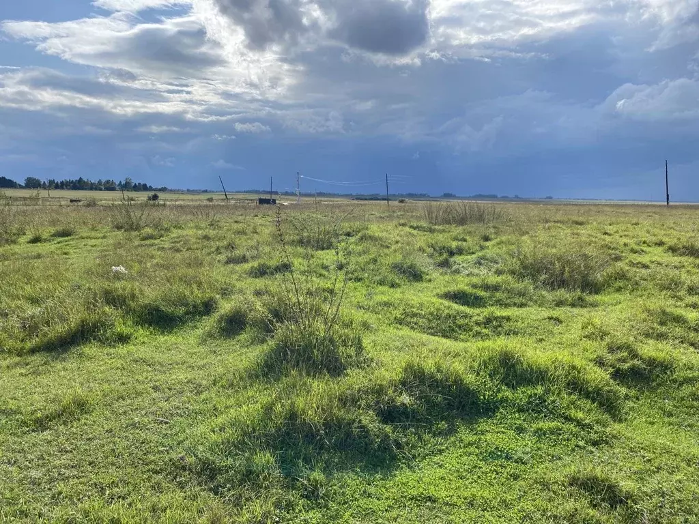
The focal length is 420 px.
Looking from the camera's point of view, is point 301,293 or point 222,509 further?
point 301,293

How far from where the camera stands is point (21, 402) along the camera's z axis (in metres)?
3.98

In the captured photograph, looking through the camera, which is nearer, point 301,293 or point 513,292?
point 301,293

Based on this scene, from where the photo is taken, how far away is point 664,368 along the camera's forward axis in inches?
180

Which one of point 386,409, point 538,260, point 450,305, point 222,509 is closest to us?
point 222,509

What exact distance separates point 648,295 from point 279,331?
6736 millimetres

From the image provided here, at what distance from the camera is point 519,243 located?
36.4ft

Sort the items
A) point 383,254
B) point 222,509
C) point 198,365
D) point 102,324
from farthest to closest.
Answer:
point 383,254
point 102,324
point 198,365
point 222,509

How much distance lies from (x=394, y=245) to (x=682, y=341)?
722cm

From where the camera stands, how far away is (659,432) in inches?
141

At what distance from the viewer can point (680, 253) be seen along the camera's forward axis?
1084 centimetres

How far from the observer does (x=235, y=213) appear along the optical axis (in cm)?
2561

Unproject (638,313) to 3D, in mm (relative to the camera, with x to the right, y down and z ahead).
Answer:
(4328, 772, 6223)

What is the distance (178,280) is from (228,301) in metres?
1.18

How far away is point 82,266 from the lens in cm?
919

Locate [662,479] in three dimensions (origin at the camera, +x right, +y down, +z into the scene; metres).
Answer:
(2.24, 1.56, 2.97)

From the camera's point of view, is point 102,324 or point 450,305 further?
point 450,305

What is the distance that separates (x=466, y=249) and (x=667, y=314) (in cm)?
548

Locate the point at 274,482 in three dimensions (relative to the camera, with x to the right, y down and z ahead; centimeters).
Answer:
(-53, 155, 293)

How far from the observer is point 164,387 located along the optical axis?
4.27 metres

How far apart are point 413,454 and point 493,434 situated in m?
0.75

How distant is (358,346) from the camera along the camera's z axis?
4.99 metres

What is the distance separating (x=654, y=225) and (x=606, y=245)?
766cm
